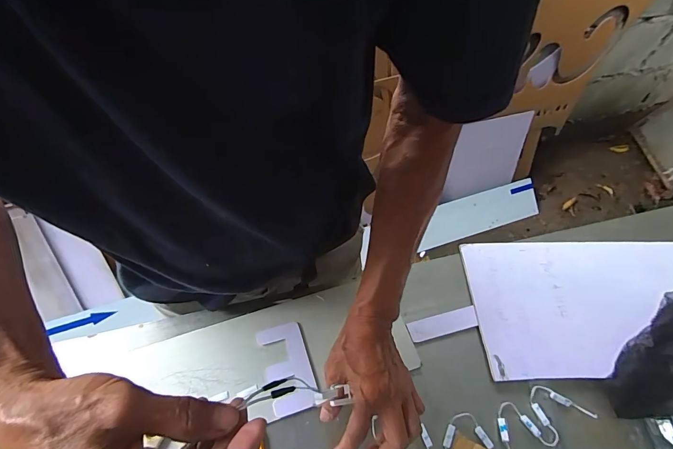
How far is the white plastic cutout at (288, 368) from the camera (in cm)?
46.9
